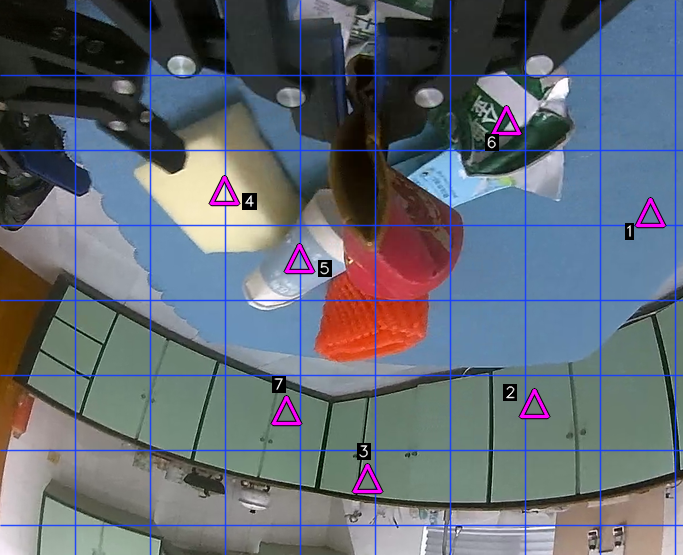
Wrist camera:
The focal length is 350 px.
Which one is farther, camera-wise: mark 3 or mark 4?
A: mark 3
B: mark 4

A

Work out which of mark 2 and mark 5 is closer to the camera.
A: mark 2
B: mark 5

B

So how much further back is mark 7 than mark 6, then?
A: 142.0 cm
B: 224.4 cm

B

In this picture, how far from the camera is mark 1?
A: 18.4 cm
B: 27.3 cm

A

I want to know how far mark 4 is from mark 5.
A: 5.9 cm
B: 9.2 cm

A

